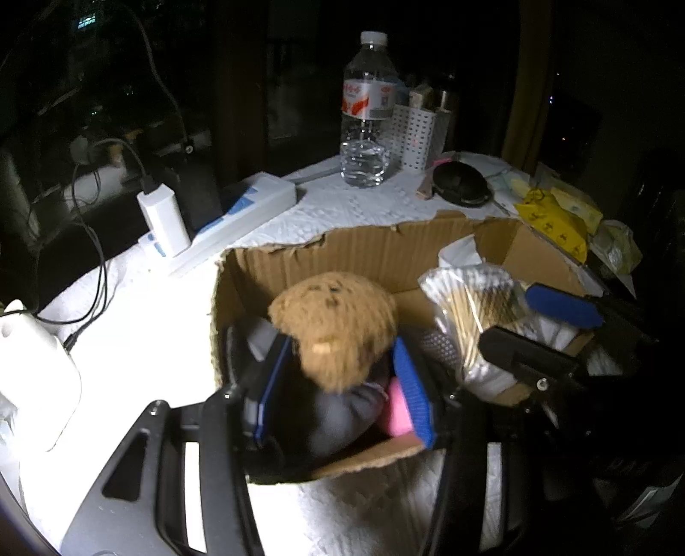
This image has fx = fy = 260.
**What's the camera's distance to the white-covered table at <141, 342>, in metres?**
About 0.163 metres.

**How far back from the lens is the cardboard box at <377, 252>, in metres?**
About 0.182 metres.

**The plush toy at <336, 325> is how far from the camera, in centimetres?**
About 10.3 centimetres.

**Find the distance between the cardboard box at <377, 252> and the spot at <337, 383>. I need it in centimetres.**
Around 10.8 centimetres.

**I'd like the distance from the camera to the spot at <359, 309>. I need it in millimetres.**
It's 109 millimetres away.

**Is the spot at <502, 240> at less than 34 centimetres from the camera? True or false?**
true

